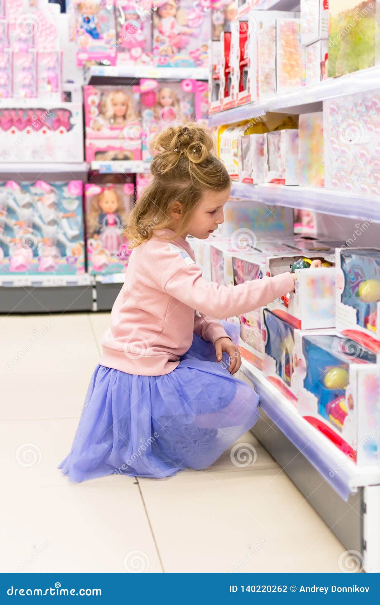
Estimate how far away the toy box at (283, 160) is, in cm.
191.3
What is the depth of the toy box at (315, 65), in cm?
173.8
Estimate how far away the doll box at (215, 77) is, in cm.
267.2
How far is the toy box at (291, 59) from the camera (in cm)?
201.4
